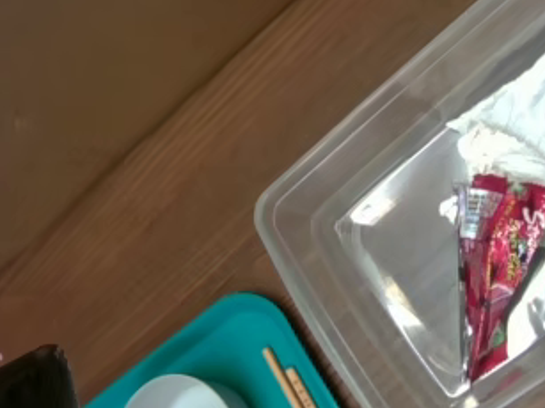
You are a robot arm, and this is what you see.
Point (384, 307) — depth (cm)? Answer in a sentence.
The range from the camera to point (384, 307) is 44.1 cm.

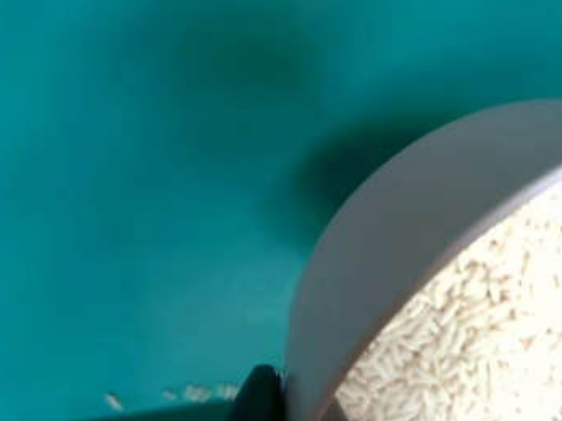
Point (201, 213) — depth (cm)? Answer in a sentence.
The range from the camera to point (201, 213) is 17.1 cm.

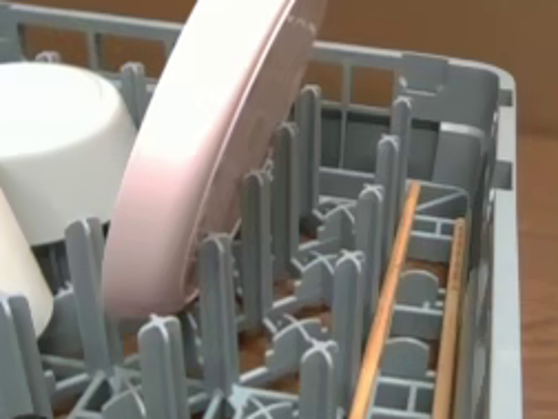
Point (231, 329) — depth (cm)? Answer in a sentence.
The range from the camera to point (231, 329) is 30.5 cm.

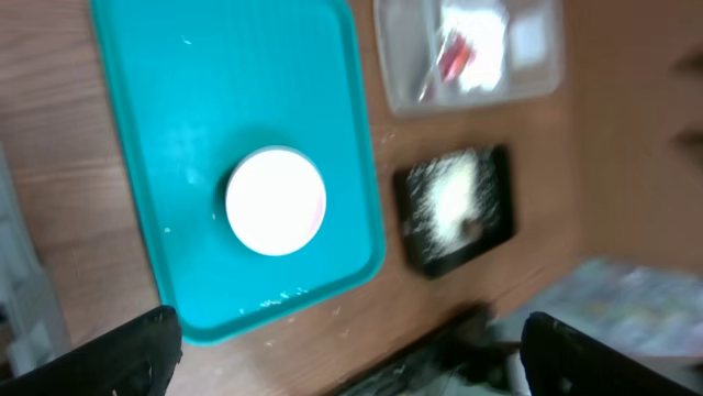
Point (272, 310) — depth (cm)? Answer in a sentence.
The range from the camera to point (272, 310) is 46.3 cm.

